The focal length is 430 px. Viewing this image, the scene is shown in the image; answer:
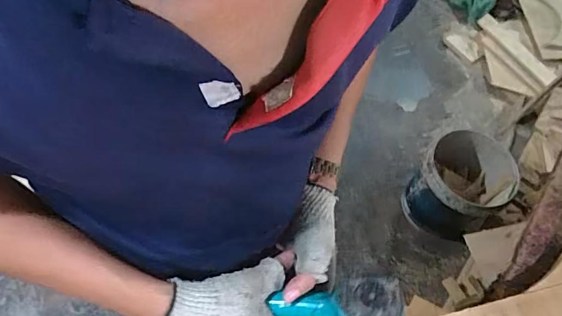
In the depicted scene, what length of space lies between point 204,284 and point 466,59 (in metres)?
1.881

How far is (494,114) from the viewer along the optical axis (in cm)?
183.0

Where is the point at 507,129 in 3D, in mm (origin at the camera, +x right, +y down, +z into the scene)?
(927, -115, 1764)

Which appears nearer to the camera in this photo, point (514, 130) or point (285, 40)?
point (285, 40)

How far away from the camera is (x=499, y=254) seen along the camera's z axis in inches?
49.64

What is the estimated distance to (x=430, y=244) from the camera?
4.971 feet

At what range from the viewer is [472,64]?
1.932 m

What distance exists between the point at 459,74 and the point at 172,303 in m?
1.856

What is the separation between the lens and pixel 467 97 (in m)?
1.871

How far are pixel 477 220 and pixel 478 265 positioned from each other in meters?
0.222

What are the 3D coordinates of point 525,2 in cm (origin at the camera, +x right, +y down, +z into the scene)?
(113.0, -71.8, 199.2)

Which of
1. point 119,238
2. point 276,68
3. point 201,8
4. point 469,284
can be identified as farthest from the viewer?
point 469,284

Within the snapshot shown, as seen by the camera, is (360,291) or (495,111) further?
(495,111)

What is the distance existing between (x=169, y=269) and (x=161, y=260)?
0.017 metres

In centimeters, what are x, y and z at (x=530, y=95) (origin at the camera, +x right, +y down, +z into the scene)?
(105.6, -26.4, 182.1)

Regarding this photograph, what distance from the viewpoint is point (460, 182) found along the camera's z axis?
1481mm

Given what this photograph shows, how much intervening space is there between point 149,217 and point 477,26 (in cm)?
199.1

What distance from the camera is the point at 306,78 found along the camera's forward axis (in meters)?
0.244

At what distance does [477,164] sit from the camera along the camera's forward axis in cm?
148.9

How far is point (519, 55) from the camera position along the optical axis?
1.924 m

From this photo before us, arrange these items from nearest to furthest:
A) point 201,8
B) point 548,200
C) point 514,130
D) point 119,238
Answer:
point 201,8 → point 119,238 → point 548,200 → point 514,130

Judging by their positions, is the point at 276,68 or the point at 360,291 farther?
the point at 360,291

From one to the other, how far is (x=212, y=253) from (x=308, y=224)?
4.02 inches
